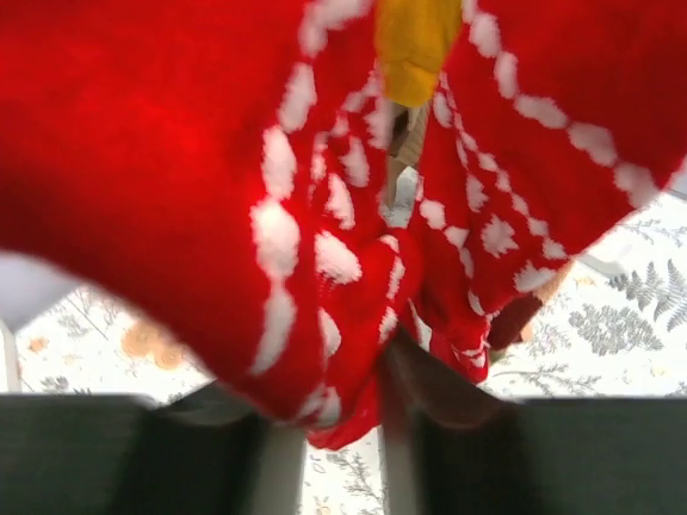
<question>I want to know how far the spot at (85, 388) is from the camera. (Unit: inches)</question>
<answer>17.7 inches</answer>
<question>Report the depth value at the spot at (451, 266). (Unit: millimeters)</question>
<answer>114 millimeters</answer>
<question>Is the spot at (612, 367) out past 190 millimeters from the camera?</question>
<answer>Yes</answer>
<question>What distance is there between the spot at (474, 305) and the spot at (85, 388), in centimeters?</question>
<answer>45.1 centimeters</answer>
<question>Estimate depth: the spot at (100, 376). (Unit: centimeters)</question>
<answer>45.5 centimeters</answer>
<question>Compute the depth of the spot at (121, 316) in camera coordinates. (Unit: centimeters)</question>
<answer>49.6 centimeters</answer>
